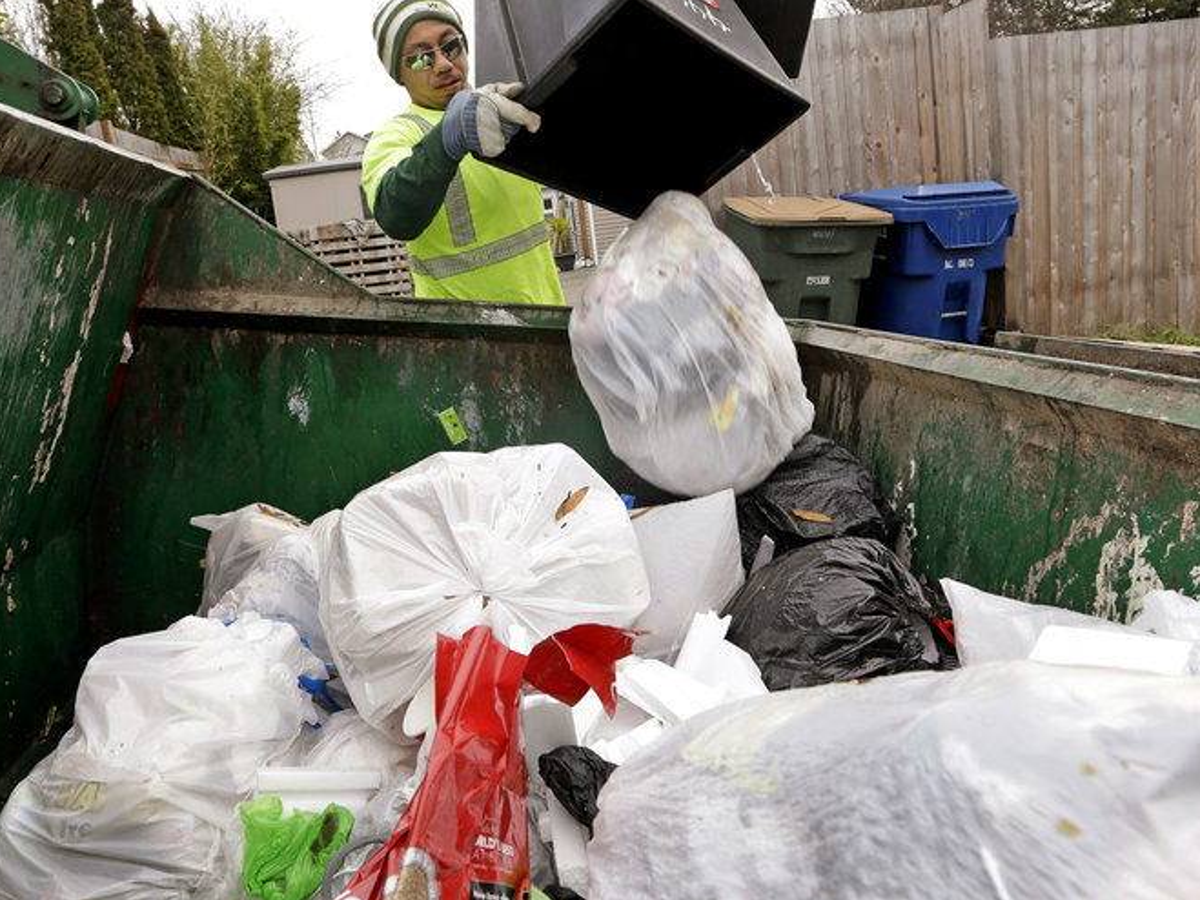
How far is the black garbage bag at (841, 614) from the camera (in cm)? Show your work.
Endpoints: (727, 638), (948, 607)
Actual size ≈ 34.6 cm
Size in the image = √((948 − 727)² + (638 − 607)²) = 223 px
Focal length ≈ 890 px
Depth = focal length × actual size / size in the image = 890 × 34.6 / 223 = 138.1 cm
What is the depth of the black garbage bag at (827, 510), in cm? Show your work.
Endpoints: (740, 537), (893, 510)
Actual size ≈ 30.5 cm
Size in the image = √((893 − 740)² + (537 − 510)²) = 155 px
Depth = focal length × actual size / size in the image = 890 × 30.5 / 155 = 175.1 cm
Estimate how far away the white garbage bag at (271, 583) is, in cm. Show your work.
Endpoints: (193, 517), (331, 663)
Actual size ≈ 40.1 cm
Size in the image = √((331 − 193)² + (663 − 517)²) = 201 px
Depth = focal length × actual size / size in the image = 890 × 40.1 / 201 = 177.6 cm
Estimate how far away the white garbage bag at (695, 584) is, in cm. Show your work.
Endpoints: (671, 502), (671, 656)
Actual size ≈ 28.3 cm
Size in the image = 656 − 502 = 154 px
Depth = focal length × actual size / size in the image = 890 × 28.3 / 154 = 163.6 cm
